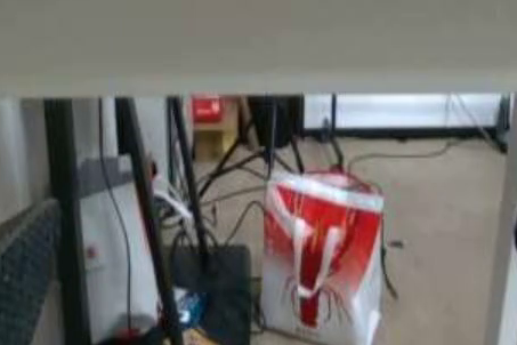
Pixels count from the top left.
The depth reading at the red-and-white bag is 1.33 m.
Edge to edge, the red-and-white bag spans 0.29 m.
